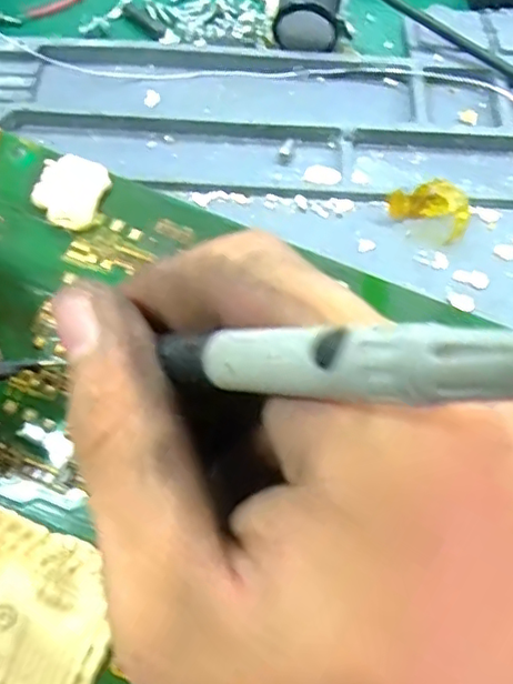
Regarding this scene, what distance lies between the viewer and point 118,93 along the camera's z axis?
32.5cm

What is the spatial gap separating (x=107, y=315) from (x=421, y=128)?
257mm

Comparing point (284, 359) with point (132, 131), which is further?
point (132, 131)

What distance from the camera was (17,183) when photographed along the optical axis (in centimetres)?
17.0

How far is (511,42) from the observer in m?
0.343

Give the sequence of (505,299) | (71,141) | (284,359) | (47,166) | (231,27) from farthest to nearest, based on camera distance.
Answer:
(231,27), (71,141), (505,299), (47,166), (284,359)

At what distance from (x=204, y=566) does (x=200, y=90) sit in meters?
0.283

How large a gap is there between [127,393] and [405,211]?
221mm

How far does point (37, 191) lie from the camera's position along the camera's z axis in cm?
16.8

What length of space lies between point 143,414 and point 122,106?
25.9 centimetres

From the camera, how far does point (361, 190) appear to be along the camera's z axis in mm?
303

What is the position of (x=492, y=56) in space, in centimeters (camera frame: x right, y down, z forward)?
(11.7, -14.2, 33.6)

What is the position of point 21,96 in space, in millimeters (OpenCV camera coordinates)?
(-116, -121, 324)

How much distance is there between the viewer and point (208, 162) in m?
0.309

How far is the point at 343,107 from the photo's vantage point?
1.089 ft

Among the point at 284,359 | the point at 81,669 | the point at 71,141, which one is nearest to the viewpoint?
the point at 284,359

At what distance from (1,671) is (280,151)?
0.245m

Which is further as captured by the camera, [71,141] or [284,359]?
[71,141]

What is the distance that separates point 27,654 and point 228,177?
0.221 metres

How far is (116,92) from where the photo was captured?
32.5 cm

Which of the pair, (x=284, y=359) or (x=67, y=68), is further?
(x=67, y=68)

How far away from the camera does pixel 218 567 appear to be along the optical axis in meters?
0.096

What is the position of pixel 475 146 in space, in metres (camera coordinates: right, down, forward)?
(0.106, -0.094, 0.323)
